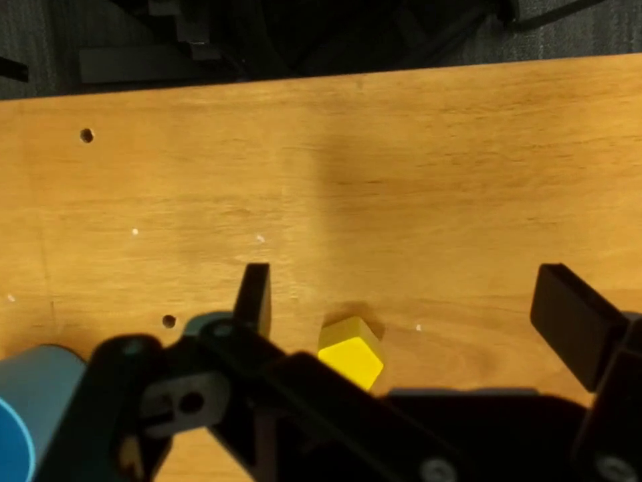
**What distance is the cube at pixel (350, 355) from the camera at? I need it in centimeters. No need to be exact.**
I'd estimate 28 centimeters.

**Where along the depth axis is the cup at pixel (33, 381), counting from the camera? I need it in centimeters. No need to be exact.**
It's 28 centimeters away.

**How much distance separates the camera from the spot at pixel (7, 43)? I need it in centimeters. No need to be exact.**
Its depth is about 107 centimeters.

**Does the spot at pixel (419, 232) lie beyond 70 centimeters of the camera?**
nope

